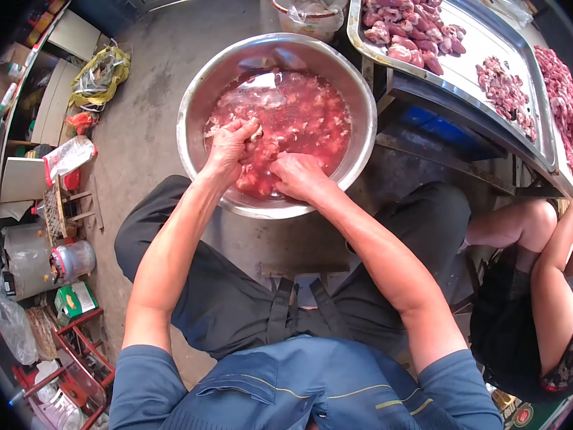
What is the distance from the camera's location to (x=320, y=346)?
26.8 centimetres

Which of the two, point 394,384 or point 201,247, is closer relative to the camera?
point 394,384

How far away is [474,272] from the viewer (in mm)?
629

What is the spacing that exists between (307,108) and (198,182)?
276mm

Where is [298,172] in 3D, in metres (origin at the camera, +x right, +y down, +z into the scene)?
(0.020, -0.069, 0.355)

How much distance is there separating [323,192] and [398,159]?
0.522 meters

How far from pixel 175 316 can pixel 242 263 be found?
1.326ft

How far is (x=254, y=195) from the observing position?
0.444m

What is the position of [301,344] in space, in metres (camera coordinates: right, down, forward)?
(0.020, 0.187, 0.279)

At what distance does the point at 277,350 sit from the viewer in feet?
0.884

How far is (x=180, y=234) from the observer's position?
11.24 inches

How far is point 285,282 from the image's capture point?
0.489 m

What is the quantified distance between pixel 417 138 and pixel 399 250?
0.622m

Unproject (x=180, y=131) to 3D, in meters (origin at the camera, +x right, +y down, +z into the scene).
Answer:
(-0.210, -0.166, 0.379)

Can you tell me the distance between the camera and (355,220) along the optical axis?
299 mm

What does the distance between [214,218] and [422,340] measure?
70.6 centimetres

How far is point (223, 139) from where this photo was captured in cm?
32.1

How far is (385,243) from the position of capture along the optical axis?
0.277m

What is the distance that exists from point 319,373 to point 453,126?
2.484 feet
